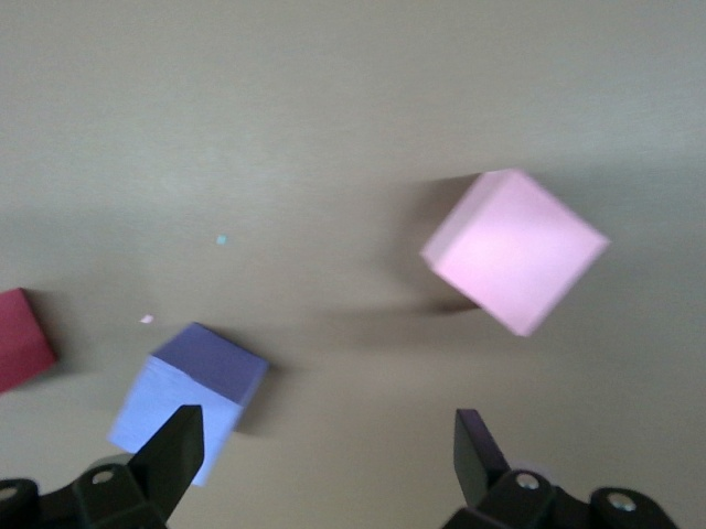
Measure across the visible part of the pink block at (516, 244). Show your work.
True span ≈ 6.4 cm
Opposite edges: (472, 299), (554, 197)
Span in the image = √((554 − 472)² + (299 − 197)²) = 131 px
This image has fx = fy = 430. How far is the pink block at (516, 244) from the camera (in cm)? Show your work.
Depth = focal length × true span / span in the image = 430 × 6.4 / 131 = 21.0 cm
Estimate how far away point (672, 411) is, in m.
0.287
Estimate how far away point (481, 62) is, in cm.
25.2
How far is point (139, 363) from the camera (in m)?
0.300
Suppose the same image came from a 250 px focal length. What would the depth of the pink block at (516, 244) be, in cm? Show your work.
Depth = focal length × true span / span in the image = 250 × 6.4 / 131 = 12.2 cm
